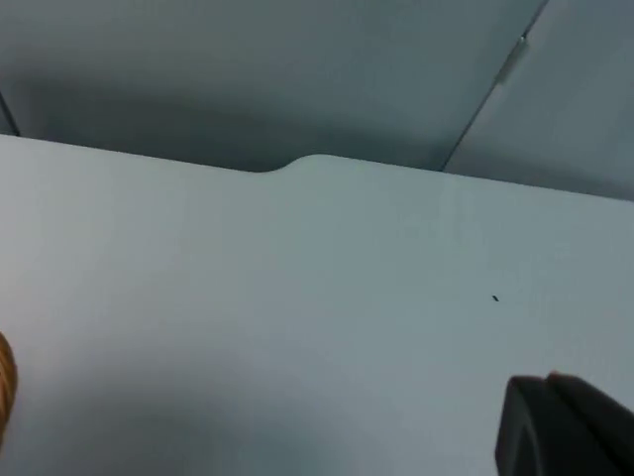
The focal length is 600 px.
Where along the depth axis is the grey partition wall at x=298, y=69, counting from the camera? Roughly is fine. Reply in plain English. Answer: The distance between the lens and the grey partition wall at x=298, y=69 is 19 in.
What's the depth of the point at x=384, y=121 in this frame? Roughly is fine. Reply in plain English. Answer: Measured from the camera, the point at x=384, y=121 is 21 in away.
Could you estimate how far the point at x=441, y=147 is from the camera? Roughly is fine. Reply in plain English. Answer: The distance between the lens and the point at x=441, y=147 is 22 in.
